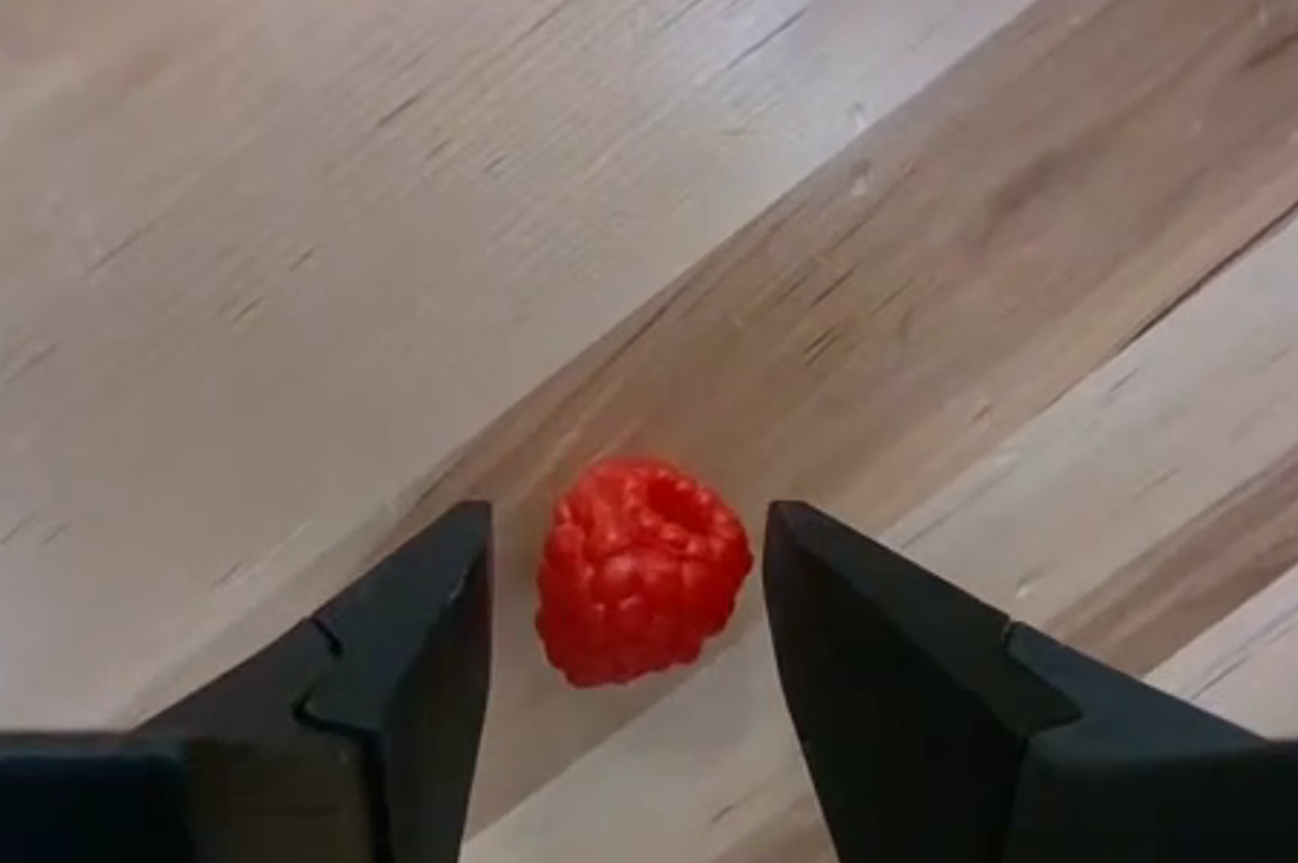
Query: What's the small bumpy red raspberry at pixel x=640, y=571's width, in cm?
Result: 2.5
